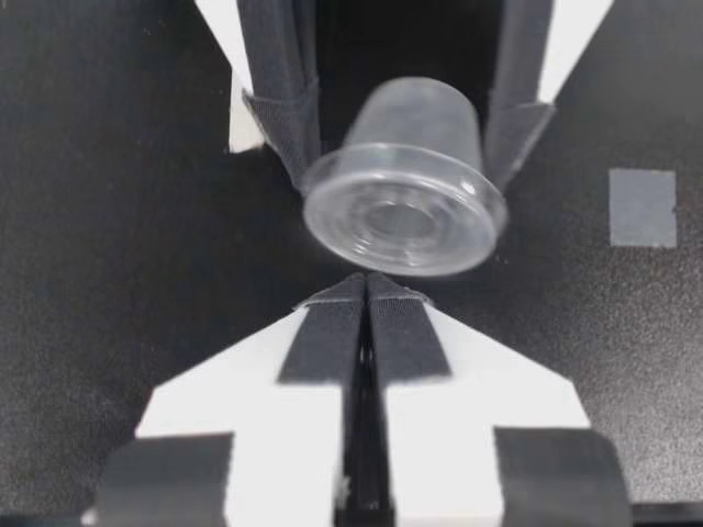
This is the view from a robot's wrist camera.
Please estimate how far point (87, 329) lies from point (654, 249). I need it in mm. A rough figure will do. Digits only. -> 148
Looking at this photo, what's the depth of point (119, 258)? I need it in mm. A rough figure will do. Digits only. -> 176
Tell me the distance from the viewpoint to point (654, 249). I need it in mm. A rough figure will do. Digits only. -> 187
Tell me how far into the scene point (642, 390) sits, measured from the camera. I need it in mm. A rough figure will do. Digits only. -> 182
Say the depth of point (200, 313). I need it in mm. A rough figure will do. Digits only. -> 176
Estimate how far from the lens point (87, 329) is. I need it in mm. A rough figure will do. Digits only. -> 173
